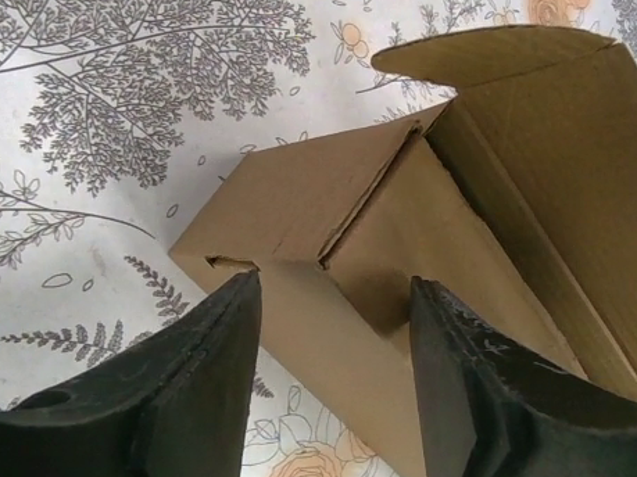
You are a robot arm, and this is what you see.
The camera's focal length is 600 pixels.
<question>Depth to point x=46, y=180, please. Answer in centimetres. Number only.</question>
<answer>18.8</answer>
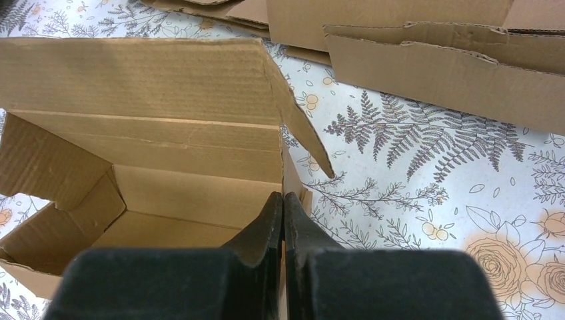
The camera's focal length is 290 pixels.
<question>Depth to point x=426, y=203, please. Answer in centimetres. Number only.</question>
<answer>22.6</answer>
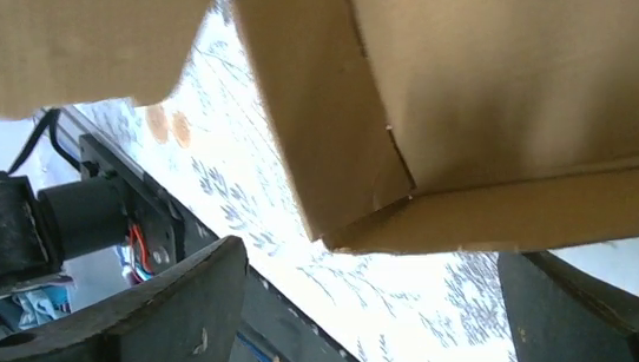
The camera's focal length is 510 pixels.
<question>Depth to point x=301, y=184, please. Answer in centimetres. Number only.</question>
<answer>18.0</answer>
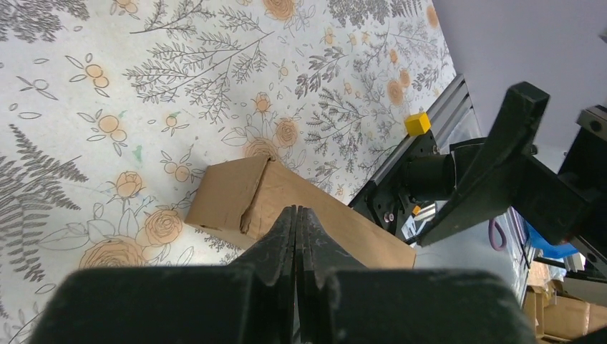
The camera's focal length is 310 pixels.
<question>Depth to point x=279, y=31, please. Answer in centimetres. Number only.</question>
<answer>31.9</answer>
